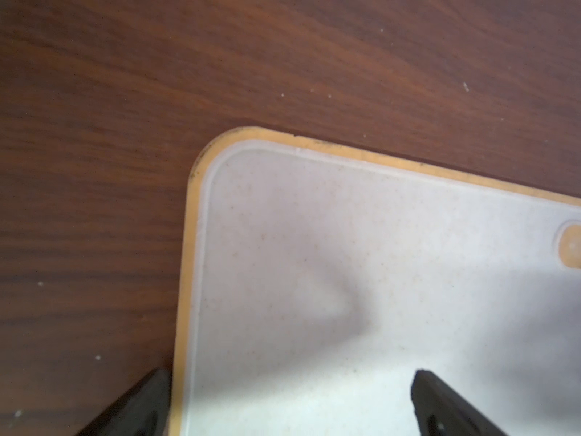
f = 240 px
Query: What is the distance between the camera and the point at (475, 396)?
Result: About 5.1 inches
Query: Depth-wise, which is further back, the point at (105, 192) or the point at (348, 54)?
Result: The point at (348, 54)
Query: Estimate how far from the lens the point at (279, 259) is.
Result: About 4.0 inches
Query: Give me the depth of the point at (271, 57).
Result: About 4.1 inches
